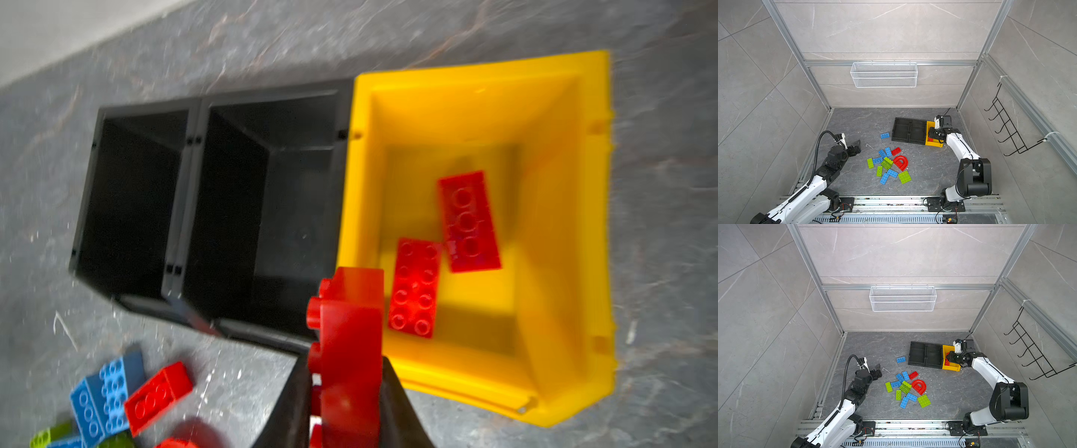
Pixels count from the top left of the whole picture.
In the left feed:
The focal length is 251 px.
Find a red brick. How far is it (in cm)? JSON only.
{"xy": [349, 310], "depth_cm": 7.1}
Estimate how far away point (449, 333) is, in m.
0.187
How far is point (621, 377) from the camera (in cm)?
15.6
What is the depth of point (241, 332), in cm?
19.2
